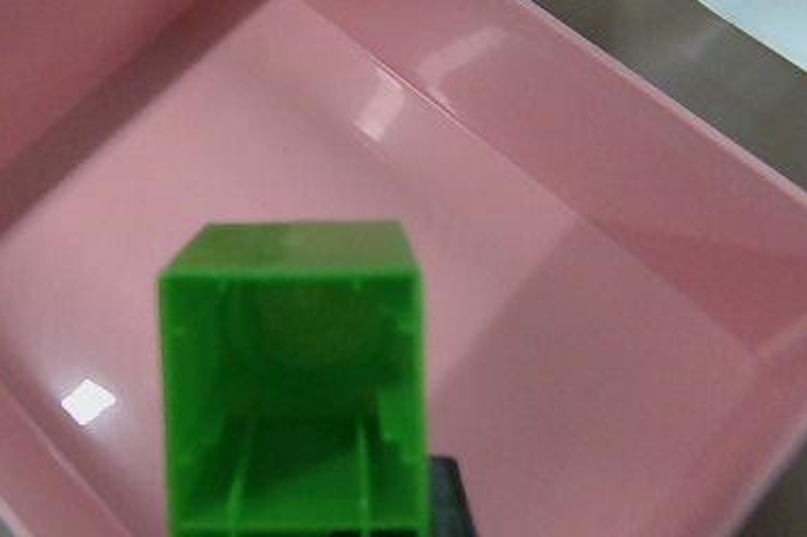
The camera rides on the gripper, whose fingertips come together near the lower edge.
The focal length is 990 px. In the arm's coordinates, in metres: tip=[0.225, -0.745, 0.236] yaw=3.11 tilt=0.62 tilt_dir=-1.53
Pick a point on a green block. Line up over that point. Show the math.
Green block: pixel (289, 321)
Where the gripper would land: (393, 518)
Gap right in the picture ≈ -0.016 m
Gap up in the picture ≈ 0.030 m
Picture right, in the arm's axes = (cos(yaw), sin(yaw)) = (cos(3.11), sin(3.11)) = (-1.000, 0.032)
Picture up, in the arm's axes = (-sin(yaw), cos(yaw)) = (-0.032, -1.000)
Move = gap right × picture right + gap up × picture up = -0.016 × (-1.000, 0.032) + 0.030 × (-0.032, -1.000) = (0.015, -0.031) m
New position = tip + move = (0.225, -0.745) + (0.015, -0.031) = (0.240, -0.776) m
Length of the move = √(0.015² + (-0.031)²) = 0.034 m
Lined up before the move (within 0.02 m)? 0.034 ≥ 0.02, so no
